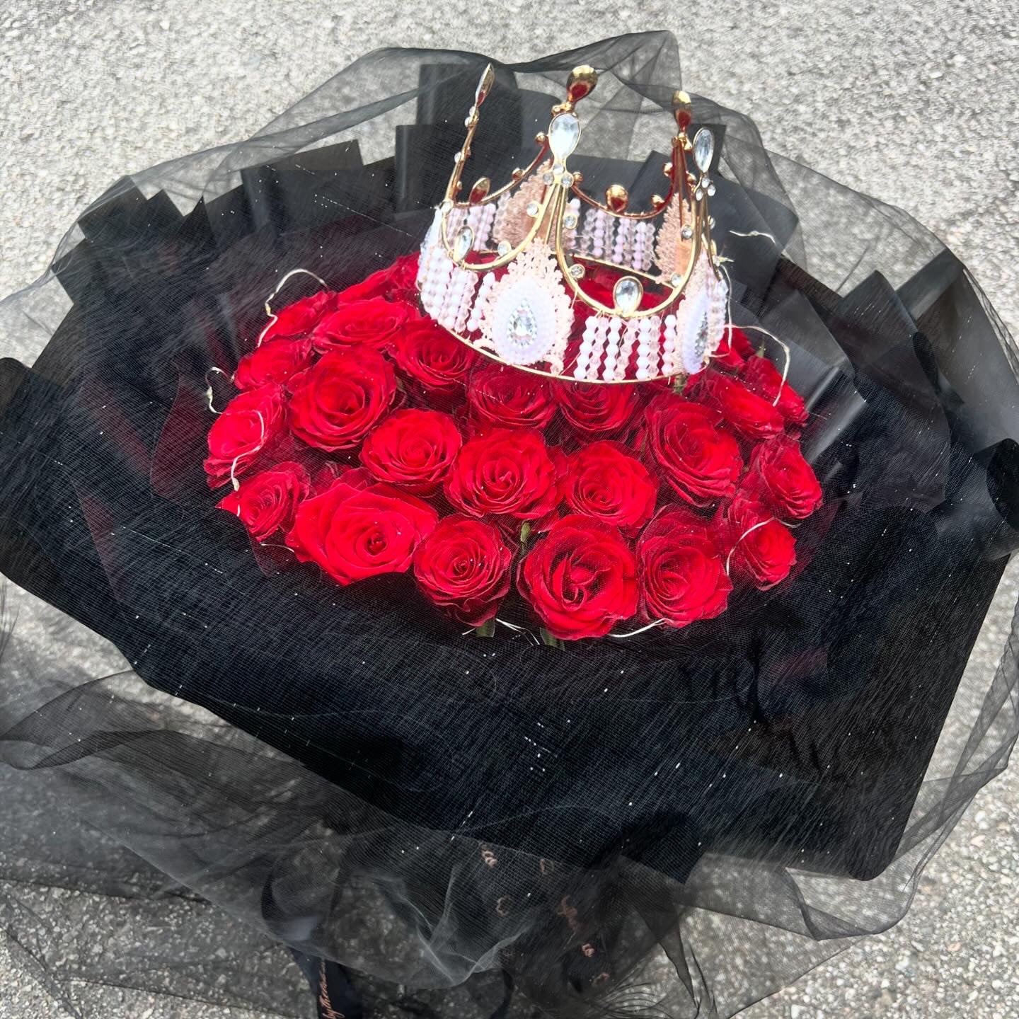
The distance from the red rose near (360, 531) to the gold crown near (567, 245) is 22.7cm.
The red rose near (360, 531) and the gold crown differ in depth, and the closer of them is the red rose.
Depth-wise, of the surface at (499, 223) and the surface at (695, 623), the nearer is the surface at (695, 623).
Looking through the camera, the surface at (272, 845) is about 75.6cm away.
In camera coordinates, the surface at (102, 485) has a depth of 72.5cm.
